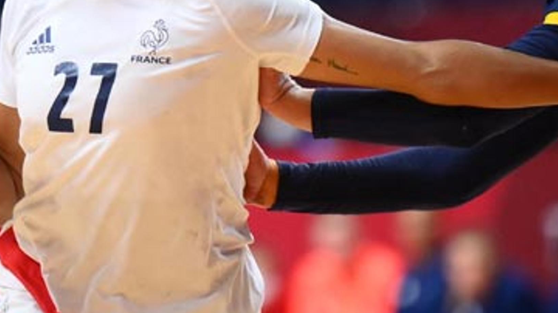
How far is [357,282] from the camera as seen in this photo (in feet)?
54.2

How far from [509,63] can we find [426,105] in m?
0.35

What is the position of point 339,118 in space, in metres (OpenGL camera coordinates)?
(0.14, 0.09, -7.22)

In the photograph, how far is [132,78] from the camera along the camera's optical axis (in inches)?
261

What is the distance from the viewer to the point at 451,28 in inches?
695

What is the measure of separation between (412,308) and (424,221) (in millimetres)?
448

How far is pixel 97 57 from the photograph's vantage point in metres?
6.70

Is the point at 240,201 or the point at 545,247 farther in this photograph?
the point at 545,247

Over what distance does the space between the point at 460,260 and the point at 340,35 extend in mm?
8904

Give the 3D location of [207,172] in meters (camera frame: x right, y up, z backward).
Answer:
(-0.15, -0.03, -6.74)

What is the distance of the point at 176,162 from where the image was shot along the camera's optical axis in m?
6.65

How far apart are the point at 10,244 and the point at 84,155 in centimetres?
52

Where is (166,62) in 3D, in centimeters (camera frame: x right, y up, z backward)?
(-23, 20, -664)

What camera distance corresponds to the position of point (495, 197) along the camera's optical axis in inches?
634

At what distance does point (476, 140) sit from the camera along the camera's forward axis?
7063mm

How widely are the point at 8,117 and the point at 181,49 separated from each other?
71 cm

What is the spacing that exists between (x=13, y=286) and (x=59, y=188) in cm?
31

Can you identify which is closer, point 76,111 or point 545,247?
point 76,111

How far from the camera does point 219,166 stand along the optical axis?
678cm

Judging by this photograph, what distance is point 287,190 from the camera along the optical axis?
298 inches

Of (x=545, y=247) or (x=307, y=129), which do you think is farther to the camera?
(x=545, y=247)
